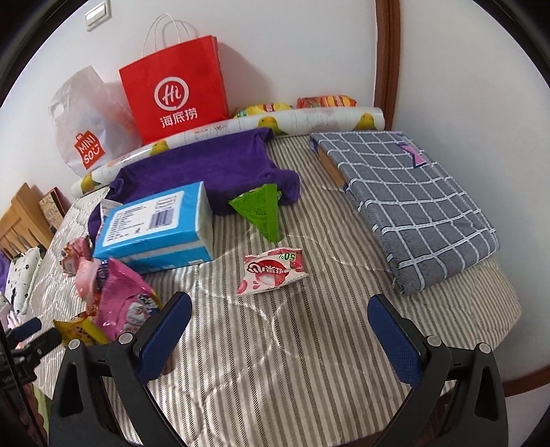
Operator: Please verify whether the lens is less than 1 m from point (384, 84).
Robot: Yes
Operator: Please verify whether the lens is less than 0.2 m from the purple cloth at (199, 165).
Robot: No
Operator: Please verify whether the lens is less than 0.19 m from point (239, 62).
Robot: No
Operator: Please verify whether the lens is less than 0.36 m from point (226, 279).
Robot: Yes
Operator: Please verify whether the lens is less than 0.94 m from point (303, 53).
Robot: Yes
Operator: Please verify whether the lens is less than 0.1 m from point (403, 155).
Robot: No
